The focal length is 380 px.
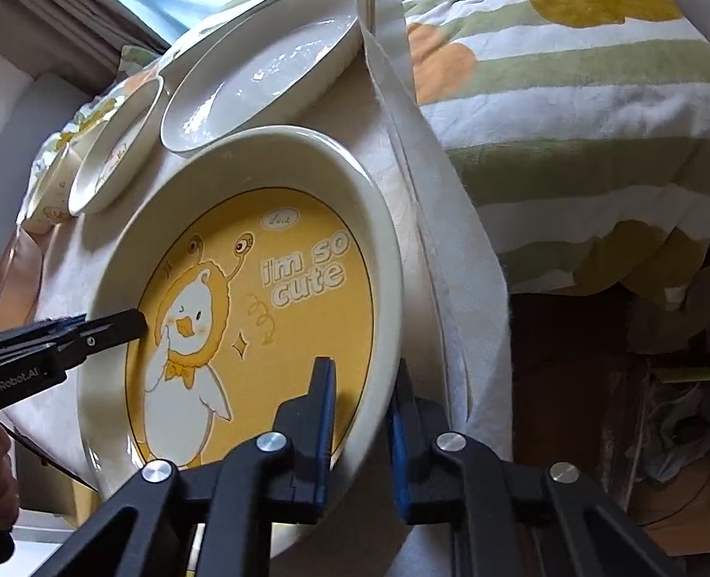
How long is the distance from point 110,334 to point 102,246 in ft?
0.640

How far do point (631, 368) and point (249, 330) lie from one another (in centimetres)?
82.0

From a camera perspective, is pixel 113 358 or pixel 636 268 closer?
pixel 113 358

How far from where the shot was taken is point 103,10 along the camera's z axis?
97.7 centimetres

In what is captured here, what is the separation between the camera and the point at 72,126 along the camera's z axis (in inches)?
42.51

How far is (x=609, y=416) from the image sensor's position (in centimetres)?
63.0

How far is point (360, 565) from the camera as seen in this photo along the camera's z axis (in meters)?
0.112

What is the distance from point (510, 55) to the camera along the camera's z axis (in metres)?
0.389

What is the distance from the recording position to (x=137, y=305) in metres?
0.200

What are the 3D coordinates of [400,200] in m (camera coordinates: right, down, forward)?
(0.020, -0.039, 0.161)

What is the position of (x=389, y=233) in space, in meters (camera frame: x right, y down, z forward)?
(0.010, -0.017, 0.113)

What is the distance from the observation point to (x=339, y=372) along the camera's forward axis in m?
0.130

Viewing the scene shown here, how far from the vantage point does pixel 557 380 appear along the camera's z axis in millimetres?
715

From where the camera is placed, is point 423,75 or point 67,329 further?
point 423,75

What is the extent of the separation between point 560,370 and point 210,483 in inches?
32.17

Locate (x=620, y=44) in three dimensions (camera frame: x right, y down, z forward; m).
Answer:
(0.347, -0.313, 0.314)

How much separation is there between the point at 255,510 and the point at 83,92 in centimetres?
200.2

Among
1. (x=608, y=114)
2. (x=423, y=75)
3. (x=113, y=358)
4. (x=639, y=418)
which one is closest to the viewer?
(x=113, y=358)

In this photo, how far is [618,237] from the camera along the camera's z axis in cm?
42.3

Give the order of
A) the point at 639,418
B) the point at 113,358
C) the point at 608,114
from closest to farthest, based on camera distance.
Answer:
the point at 113,358, the point at 608,114, the point at 639,418

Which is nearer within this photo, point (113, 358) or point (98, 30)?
point (113, 358)

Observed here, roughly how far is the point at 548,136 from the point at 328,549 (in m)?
0.423

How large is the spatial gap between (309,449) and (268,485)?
0.014 m
